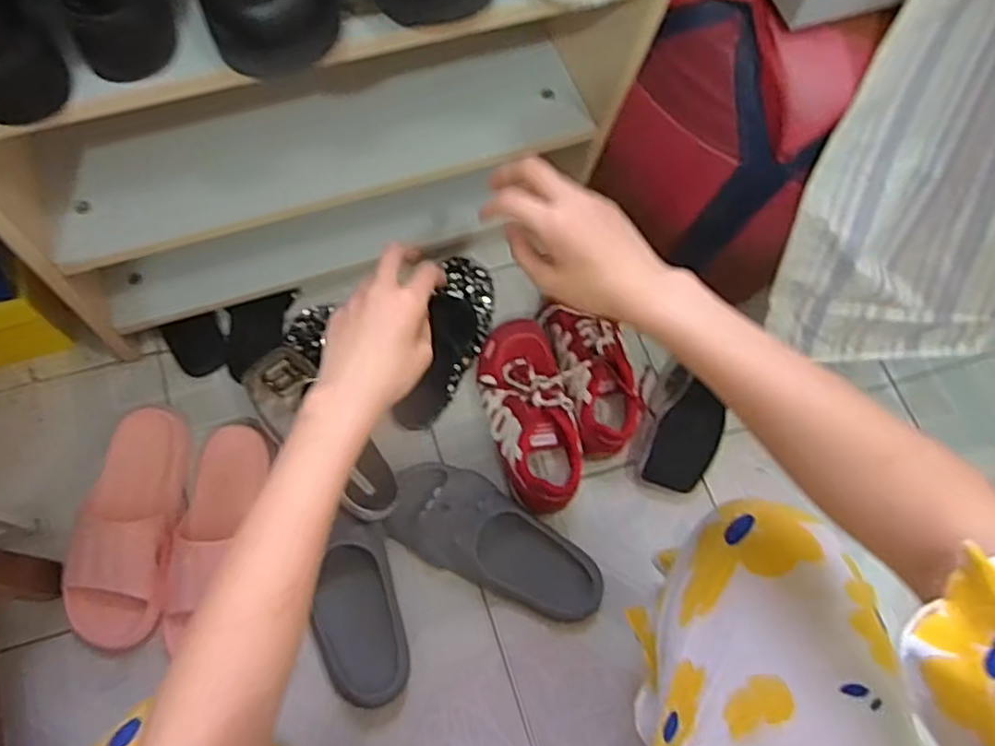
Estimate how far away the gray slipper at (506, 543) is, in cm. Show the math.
Edges: (397, 492), (603, 588)
Physical size parallel to the image plane: about 25.7 cm
Size in pixels = sqrt((603 - 397)^2 + (588 - 492)^2) = 227 px
Focal length: about 670 px
Depth = focal length * physical size / size in pixels = 670 * 25.7 / 227 = 75.9 cm
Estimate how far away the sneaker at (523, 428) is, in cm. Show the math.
Edges: (506, 321), (560, 511)
Physical size parallel to the image plane: about 23.6 cm
Size in pixels = sqrt((560 - 506)^2 + (511 - 321)^2) = 198 px
Depth = focal length * physical size / size in pixels = 670 * 23.6 / 198 = 79.9 cm
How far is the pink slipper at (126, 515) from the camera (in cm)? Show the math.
Edges: (154, 406), (99, 650)
Physical size parallel to the image plane: about 28.1 cm
Size in pixels = sqrt((154 - 99)^2 + (650 - 406)^2) = 250 px
Depth = focal length * physical size / size in pixels = 670 * 28.1 / 250 = 75.3 cm
